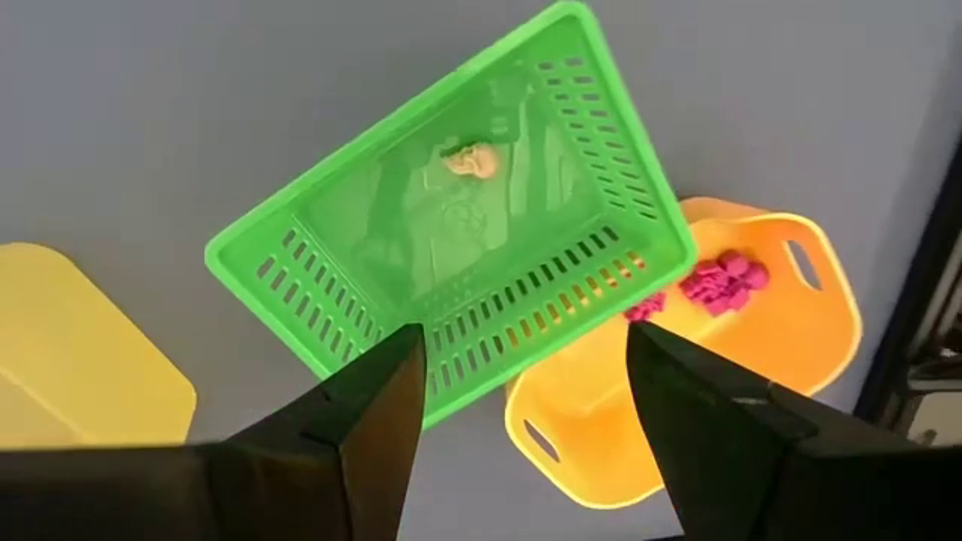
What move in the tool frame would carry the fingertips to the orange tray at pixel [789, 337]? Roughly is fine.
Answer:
You'd move 15 centimetres right, 6 centimetres down and 12 centimetres forward.
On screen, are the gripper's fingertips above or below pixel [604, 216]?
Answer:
In the image, the gripper's fingertips are below pixel [604, 216].
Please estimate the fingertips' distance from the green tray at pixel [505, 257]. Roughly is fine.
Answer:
Something like 14 centimetres.
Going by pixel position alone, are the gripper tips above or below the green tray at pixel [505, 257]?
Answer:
The gripper tips appear below the green tray at pixel [505, 257] in the frame.
